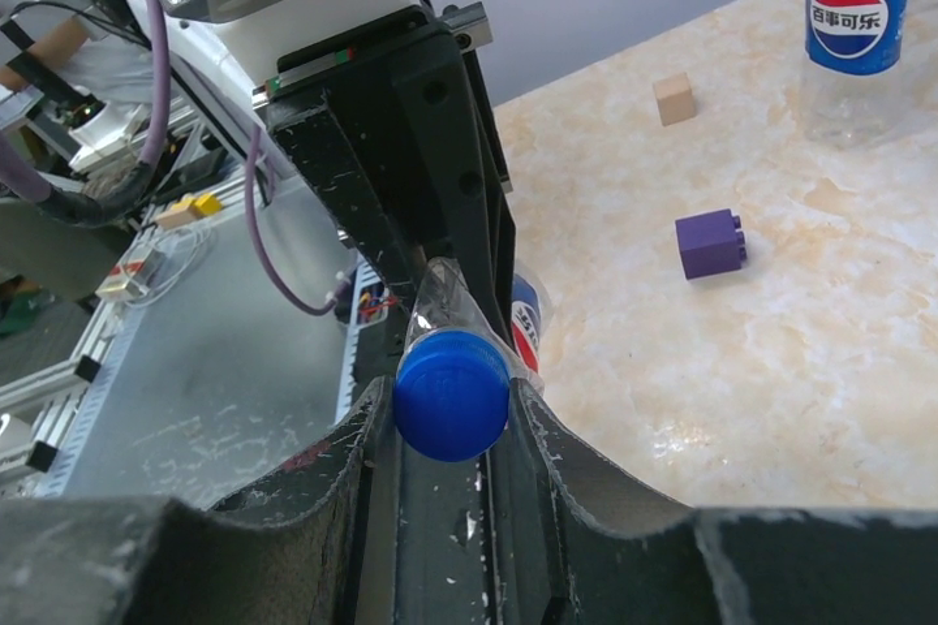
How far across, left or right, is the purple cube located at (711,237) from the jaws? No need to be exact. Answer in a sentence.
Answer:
Compared with the fingertips, the purple cube located at (711,237) sits off to the side by 17 centimeters right.
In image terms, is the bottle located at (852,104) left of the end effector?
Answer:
no
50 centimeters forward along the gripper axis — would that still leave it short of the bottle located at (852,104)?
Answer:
no
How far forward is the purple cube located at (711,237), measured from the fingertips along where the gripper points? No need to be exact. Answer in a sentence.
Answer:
Only counting the approach direction, the purple cube located at (711,237) is forward of the fingertip plane by 21 centimeters.
